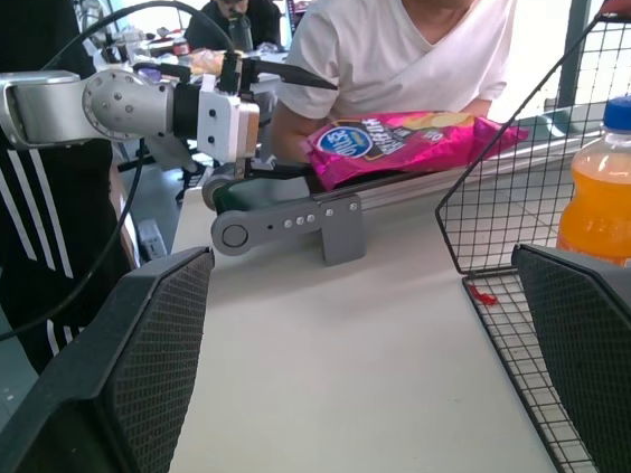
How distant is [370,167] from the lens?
0.403 meters

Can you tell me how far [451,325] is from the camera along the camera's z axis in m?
0.341

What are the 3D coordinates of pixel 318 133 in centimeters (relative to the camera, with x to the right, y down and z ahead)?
(0.4, -11.0, 47.0)

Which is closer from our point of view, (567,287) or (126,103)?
(567,287)

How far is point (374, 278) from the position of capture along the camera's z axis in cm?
41.0

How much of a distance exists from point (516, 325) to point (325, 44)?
597 mm

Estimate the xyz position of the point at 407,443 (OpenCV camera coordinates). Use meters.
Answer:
(0.055, 0.123, 0.260)

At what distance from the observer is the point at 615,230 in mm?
274

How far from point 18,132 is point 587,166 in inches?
16.67

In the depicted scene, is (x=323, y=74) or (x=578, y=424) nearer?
(x=578, y=424)

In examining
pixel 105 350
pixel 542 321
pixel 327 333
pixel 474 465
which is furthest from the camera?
pixel 327 333

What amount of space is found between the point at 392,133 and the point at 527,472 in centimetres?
31.9

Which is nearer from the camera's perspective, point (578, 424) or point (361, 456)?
point (578, 424)

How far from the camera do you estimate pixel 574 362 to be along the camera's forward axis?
0.076 m

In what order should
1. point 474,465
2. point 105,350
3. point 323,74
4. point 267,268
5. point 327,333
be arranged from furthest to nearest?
point 323,74
point 267,268
point 327,333
point 474,465
point 105,350

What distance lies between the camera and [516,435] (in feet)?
0.835

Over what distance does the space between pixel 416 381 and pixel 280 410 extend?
0.308ft

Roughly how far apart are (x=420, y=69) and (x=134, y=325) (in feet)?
2.742

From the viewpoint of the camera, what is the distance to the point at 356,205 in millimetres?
419

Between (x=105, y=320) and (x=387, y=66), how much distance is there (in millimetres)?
806

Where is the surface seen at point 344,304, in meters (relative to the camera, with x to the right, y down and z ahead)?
(0.025, 0.059, 0.384)

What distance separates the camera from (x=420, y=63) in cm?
79.9

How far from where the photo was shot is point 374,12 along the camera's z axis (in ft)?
2.482
